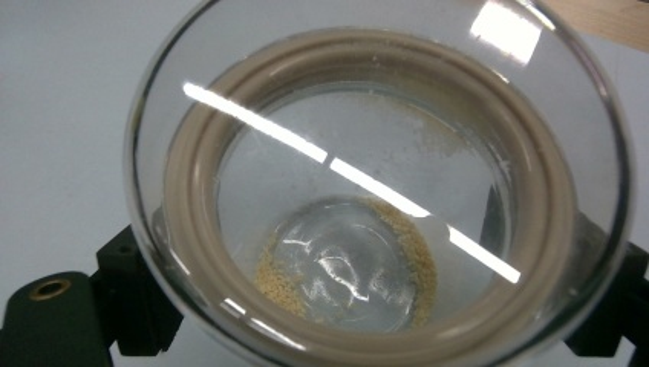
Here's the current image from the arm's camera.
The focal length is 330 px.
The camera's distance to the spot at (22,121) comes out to 20 cm.
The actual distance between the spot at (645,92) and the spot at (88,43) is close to 35 cm.
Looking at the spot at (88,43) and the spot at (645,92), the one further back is the spot at (88,43).
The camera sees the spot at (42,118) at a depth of 20 cm.
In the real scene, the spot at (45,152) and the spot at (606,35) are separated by 38 cm, point to point.
